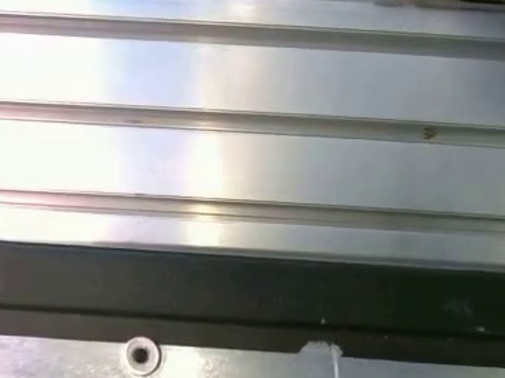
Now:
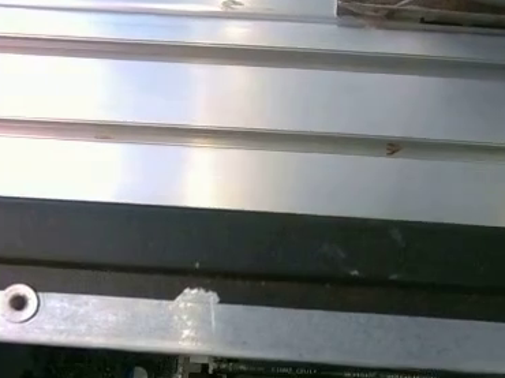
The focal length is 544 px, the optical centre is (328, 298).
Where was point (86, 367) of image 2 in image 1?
hidden
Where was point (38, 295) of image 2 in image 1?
[160, 348]
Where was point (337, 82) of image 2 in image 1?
[374, 64]
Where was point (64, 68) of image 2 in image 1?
[93, 50]
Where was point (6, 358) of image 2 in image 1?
hidden
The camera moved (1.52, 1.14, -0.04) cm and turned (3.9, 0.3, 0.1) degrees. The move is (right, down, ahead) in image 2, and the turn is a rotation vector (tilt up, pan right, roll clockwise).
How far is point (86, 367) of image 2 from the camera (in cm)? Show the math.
In image 1: hidden, so can't triangulate
Depth ~ 21.6 cm
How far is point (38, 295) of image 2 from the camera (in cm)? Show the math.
In image 1: (160, 348)
Lens distortion: small
Without the rotation = (160, 348) rotated by (-3.9, -0.3, -0.1) degrees = (156, 386)
Shift in x = 156 - 38 = 118 px
Pixels from centre = 156 - 328 = -172 px
Depth = (focal length * move right - pixels from centre * move ahead) / shift = (544 * 1.52 - (-172) * (-0.04)) / 118 = (826.88 - 6.88) / 118 = 820 / 118 = 6.9 cm
